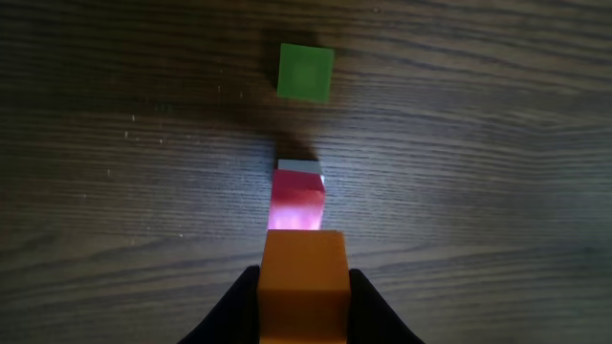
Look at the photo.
Input: Give your best guess for how wide the green cube @ [306, 71] is. I need it in cm. Digits only.
Output: 2.5
Input: Of the two, the table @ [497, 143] and the red cube @ [298, 203], which is closest to the camera?
Output: red cube
